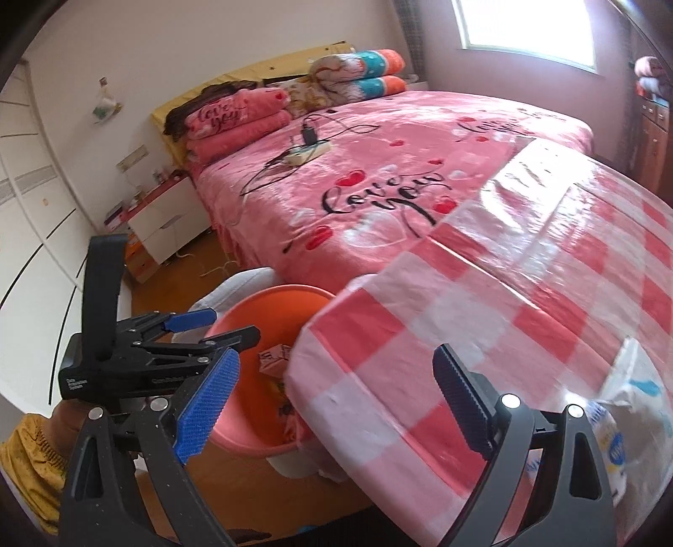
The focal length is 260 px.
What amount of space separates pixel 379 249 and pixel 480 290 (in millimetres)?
207

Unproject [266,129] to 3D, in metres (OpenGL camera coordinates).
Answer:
(-0.430, 0.892, -1.327)

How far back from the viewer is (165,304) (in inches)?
48.56

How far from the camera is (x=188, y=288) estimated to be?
126.2 cm

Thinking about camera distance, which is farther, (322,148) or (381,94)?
(381,94)

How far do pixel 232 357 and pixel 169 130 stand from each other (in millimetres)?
1697

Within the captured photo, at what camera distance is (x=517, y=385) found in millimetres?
126

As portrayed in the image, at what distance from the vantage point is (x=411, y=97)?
4.434 ft

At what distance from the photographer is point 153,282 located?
56.26 inches

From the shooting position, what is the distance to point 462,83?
73.92 inches

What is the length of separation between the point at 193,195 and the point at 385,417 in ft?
5.617

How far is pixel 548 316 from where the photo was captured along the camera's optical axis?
5.73 inches

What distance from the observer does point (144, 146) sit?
4.301ft

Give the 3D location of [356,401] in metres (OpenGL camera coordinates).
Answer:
(0.011, -0.079, -0.154)

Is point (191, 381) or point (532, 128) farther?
point (532, 128)

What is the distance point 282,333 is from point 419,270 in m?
0.246

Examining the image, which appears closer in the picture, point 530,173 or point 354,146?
point 530,173
